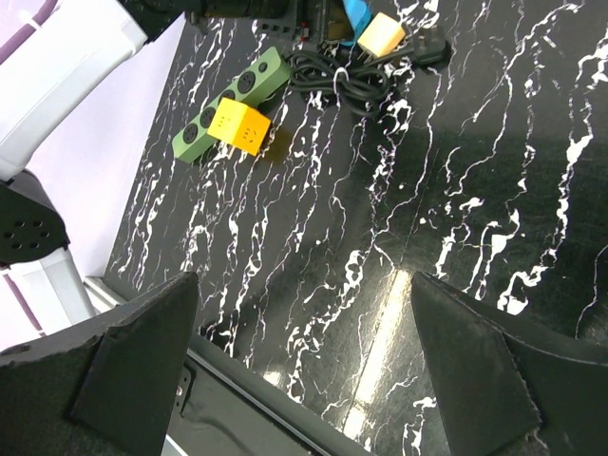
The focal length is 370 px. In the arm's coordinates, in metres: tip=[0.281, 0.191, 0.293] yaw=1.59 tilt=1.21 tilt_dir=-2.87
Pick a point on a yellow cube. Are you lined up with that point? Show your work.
Yellow cube: pixel (237, 125)
Going straight down, the gripper lands at: (461, 310)
Error right in the picture: about -0.254 m
Error up in the picture: about 0.262 m
Picture right, in the arm's axes = (cos(yaw), sin(yaw)) = (cos(1.59), sin(1.59)) = (-0.019, 1.000)
Picture up, in the arm's axes = (-sin(yaw), cos(yaw)) = (-1.000, -0.019)
Move = error right * picture right + error up * picture up = -0.254 * (-0.019, 1.000) + 0.262 * (-1.000, -0.019) = (-0.257, -0.259) m
Target = tip + move = (0.281, 0.191) + (-0.257, -0.259) = (0.024, -0.068) m
Length of the move = sqrt((-0.257)^2 + (-0.259)^2) = 0.365 m
Lined up (within 0.02 m)? 0.365 >= 0.02, so no
